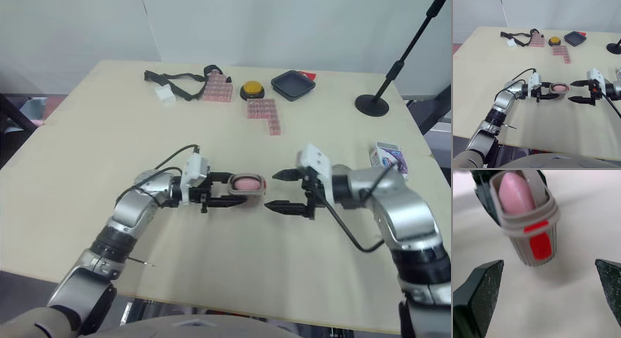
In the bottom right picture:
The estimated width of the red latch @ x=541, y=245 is 1.7 cm.
